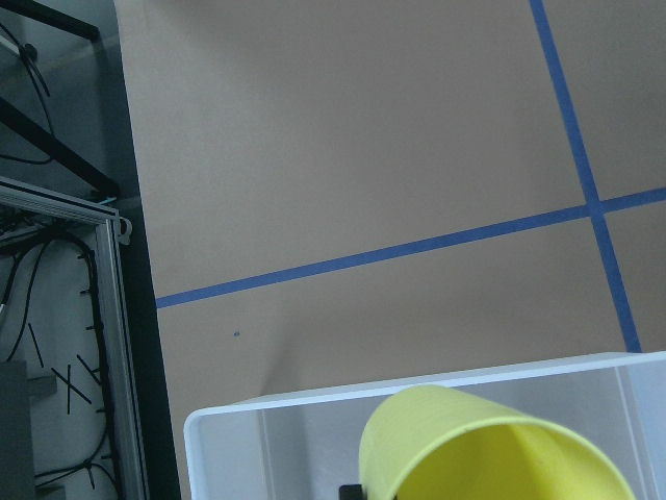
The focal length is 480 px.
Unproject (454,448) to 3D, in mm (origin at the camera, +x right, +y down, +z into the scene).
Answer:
(57, 92, 228)

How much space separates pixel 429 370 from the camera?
0.399 metres

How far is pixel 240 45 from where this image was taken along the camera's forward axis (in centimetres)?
47.5

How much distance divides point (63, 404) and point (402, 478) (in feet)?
4.661

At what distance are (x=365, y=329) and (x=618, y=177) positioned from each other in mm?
236

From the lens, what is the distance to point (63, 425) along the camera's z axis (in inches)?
51.12

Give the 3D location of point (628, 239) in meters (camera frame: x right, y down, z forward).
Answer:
(0.228, -0.011, 0.373)

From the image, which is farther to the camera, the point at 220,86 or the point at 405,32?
the point at 220,86

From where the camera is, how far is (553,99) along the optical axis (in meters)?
0.398

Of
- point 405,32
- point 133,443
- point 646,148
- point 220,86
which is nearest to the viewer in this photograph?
point 646,148

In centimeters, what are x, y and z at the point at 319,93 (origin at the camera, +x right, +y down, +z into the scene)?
(-1.3, -14.8, 44.9)

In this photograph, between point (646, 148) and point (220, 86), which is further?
point (220, 86)

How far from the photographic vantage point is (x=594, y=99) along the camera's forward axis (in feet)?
1.279

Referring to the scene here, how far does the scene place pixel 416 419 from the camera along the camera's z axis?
18.2 cm

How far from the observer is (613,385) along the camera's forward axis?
0.364 m

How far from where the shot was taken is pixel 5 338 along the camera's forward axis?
4.521 feet

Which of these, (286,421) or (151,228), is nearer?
(286,421)

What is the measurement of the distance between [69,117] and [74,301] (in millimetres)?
623

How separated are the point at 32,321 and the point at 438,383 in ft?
4.617

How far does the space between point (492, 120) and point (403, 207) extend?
104 millimetres

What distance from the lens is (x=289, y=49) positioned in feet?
1.514

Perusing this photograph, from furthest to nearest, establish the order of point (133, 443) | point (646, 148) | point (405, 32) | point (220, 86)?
1. point (133, 443)
2. point (220, 86)
3. point (405, 32)
4. point (646, 148)

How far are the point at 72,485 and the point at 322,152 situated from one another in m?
1.288
